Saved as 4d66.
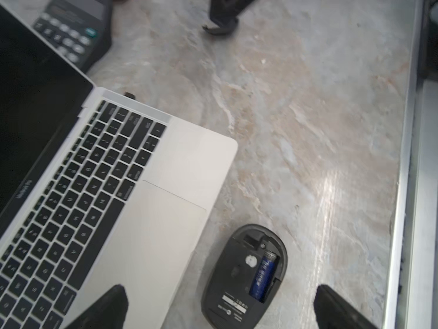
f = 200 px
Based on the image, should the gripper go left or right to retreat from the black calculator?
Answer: Right.
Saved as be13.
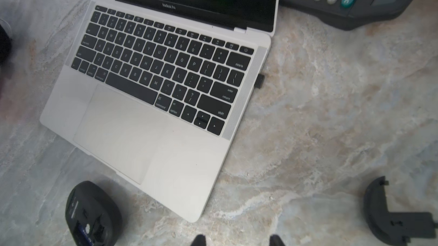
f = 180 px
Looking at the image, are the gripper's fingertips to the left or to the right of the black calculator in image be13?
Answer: Left.
